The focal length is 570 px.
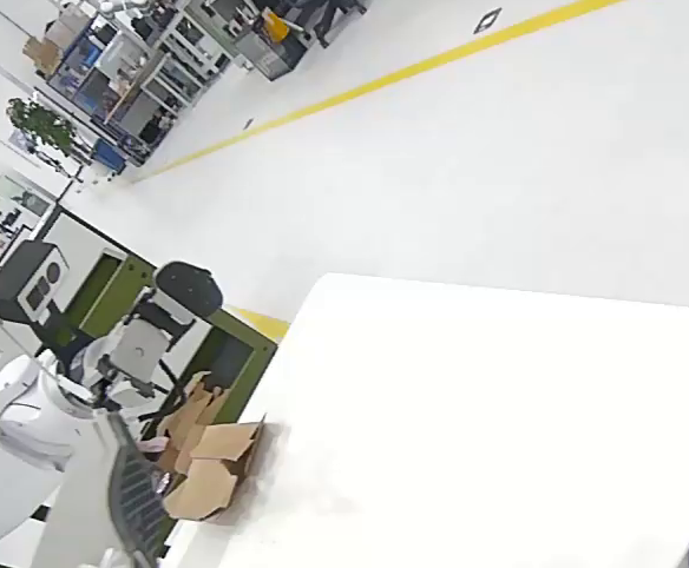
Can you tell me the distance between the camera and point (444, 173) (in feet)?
6.995

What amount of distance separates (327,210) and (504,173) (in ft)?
3.345

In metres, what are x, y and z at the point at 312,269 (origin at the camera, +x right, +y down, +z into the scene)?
(-0.137, -0.054, 2.429)

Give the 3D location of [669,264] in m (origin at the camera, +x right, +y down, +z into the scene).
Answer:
(0.712, -0.054, 1.166)

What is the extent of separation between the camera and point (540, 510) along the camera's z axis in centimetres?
39.1

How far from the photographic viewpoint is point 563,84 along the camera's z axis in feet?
6.275

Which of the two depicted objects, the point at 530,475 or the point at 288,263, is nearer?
the point at 530,475

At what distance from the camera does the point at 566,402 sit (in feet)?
1.412

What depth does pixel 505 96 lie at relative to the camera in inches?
84.53

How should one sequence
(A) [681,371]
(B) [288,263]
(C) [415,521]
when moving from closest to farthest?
(A) [681,371]
(C) [415,521]
(B) [288,263]

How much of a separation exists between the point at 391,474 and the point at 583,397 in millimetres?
208

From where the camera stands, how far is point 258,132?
4.139 metres

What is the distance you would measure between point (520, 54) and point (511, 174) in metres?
0.698

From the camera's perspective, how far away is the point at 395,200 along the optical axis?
2.290 metres

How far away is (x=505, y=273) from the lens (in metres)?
1.561

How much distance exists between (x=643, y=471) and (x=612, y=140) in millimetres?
1430

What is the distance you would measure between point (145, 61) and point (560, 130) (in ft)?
15.706

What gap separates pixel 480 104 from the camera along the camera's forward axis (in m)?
2.251

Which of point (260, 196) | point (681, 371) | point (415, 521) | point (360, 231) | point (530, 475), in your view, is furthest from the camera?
point (260, 196)

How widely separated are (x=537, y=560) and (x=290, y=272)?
2236 mm

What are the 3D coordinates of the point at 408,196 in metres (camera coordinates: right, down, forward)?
(0.242, -0.333, 2.231)

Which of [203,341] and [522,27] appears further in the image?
[522,27]
